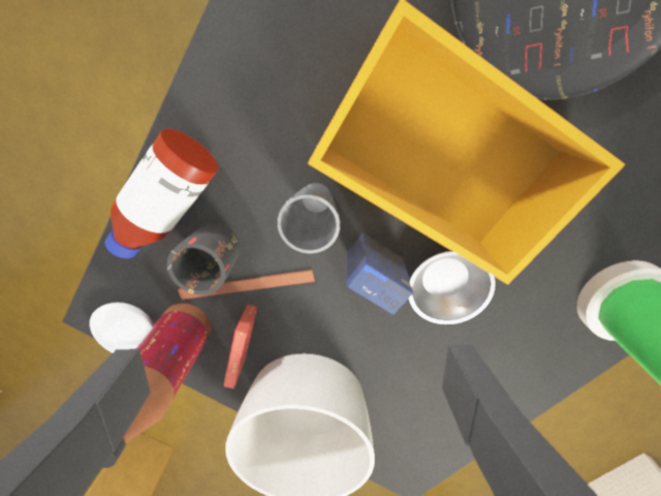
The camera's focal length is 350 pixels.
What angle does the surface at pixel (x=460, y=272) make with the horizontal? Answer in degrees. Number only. 1
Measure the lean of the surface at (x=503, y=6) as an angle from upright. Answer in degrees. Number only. 90
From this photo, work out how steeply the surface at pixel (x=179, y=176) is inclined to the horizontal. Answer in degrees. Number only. 20
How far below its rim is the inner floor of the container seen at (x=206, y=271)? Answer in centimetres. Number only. 5.3
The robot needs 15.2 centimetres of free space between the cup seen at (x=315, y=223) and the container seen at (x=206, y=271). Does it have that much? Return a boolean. False
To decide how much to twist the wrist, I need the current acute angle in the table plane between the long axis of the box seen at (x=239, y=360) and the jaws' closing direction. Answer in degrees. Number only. 74
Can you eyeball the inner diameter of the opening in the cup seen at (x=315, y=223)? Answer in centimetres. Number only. 4.6
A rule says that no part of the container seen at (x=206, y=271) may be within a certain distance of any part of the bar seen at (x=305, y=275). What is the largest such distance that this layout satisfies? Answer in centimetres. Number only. 2.0
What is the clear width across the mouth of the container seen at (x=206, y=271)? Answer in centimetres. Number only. 4.6
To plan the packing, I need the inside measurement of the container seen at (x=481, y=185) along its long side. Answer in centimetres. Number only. 18.3
